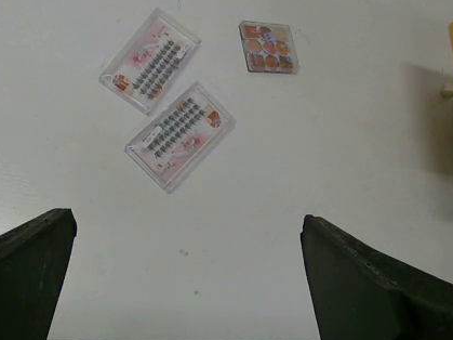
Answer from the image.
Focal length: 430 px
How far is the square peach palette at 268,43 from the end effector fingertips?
0.438 metres
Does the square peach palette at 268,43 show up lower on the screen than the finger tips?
no
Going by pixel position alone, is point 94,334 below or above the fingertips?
below
